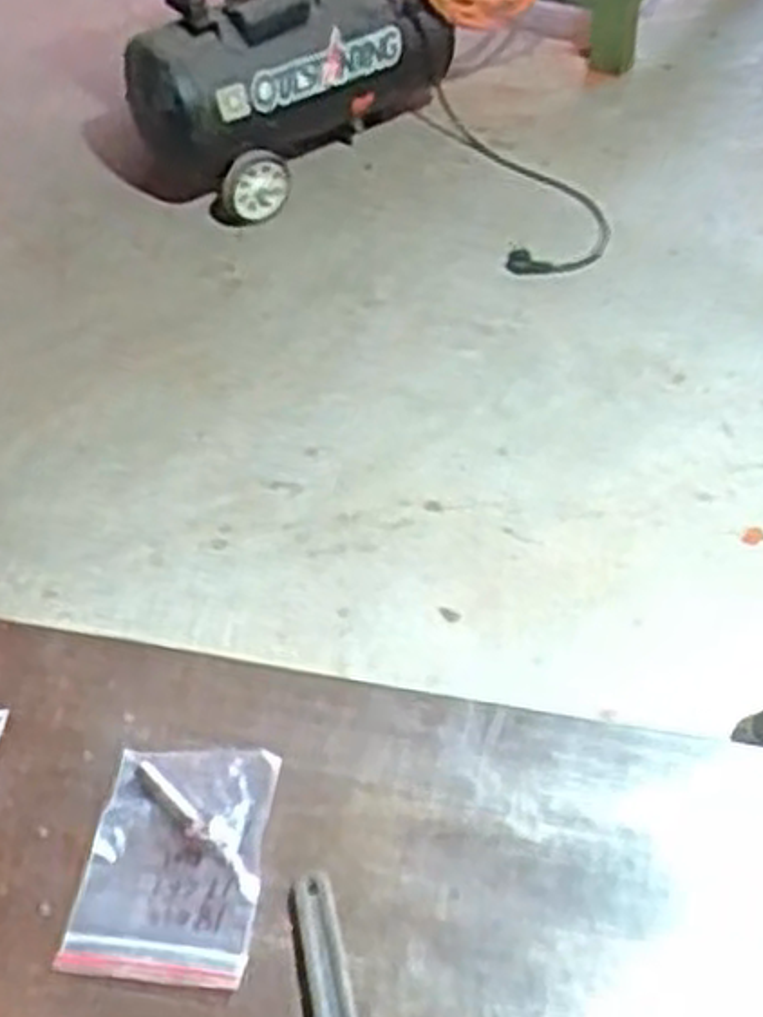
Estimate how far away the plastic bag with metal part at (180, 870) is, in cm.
41.6
